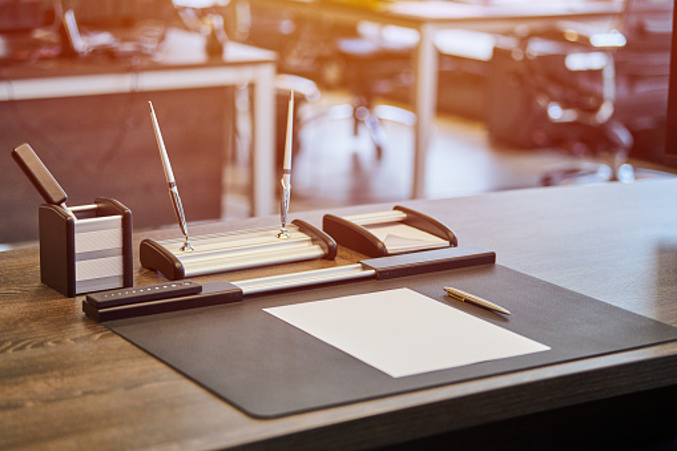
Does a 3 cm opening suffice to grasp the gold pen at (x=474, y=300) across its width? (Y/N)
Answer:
Y
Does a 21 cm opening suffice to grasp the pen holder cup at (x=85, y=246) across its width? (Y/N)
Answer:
Y
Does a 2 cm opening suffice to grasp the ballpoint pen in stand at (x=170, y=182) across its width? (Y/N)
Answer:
Y
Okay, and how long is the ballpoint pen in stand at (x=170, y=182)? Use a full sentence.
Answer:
Tip to tip, the ballpoint pen in stand at (x=170, y=182) measures about 202 mm.
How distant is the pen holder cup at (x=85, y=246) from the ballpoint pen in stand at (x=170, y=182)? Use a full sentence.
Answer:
The distance separating the ballpoint pen in stand at (x=170, y=182) and the pen holder cup at (x=85, y=246) is roughly 163 mm.
